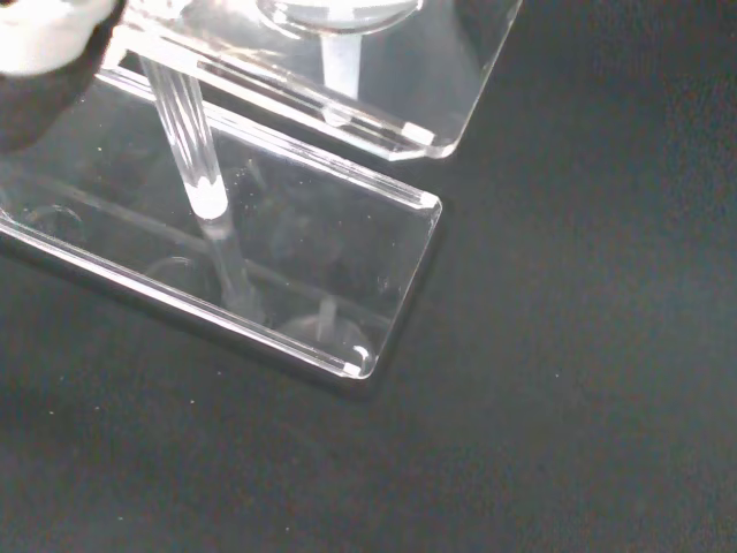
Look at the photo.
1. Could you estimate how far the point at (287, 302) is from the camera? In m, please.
Approximately 0.315 m.
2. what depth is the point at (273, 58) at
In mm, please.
Approximately 152 mm.
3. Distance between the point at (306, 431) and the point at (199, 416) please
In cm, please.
Approximately 4.5 cm.
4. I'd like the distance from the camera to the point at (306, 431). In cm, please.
Approximately 29.7 cm.
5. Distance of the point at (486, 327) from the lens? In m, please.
Approximately 0.319 m.
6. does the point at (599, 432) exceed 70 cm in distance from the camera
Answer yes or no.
No.
